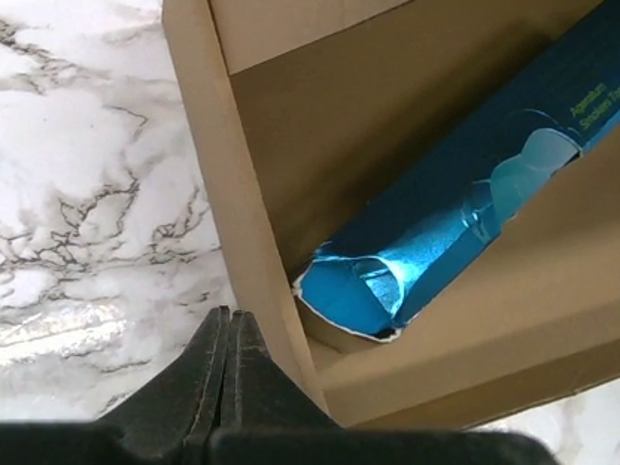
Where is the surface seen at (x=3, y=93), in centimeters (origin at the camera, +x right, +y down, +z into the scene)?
(-11.9, -5.4, 21.8)

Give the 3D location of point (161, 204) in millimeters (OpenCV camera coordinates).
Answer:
(-58, -11, 224)

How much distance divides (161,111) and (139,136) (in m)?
0.01

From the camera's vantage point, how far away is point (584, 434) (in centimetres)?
25.0

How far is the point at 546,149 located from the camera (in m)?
0.22

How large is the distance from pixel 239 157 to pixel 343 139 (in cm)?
8.6

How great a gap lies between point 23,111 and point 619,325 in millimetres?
267

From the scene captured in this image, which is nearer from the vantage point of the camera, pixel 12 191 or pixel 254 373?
pixel 254 373

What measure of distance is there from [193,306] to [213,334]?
97mm

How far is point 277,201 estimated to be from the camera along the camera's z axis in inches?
9.21

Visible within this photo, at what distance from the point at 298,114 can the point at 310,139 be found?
0.01 meters

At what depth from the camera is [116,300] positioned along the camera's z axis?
21.0cm

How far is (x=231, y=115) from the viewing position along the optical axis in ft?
0.57

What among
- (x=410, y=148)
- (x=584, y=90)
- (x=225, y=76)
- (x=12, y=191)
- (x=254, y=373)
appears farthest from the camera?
(x=410, y=148)

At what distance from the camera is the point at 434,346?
0.786 feet

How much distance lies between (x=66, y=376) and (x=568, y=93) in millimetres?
211

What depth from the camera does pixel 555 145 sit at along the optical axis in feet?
0.72

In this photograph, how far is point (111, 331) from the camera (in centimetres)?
20.6

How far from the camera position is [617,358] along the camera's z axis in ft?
0.83

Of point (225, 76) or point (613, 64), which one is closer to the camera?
point (225, 76)

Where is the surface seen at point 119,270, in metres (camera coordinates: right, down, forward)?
(-0.071, 0.014, 0.213)

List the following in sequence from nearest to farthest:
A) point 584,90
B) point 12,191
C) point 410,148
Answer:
point 12,191 → point 584,90 → point 410,148

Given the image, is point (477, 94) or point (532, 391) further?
point (477, 94)
